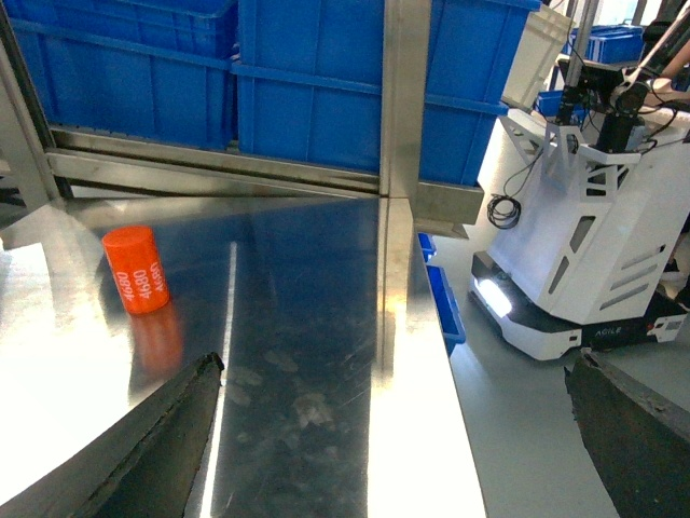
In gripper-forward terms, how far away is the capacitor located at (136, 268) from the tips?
0.295m in the pointing direction.
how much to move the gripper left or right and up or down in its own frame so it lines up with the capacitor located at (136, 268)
It's 0.228m left and 0.146m down in the gripper's frame.
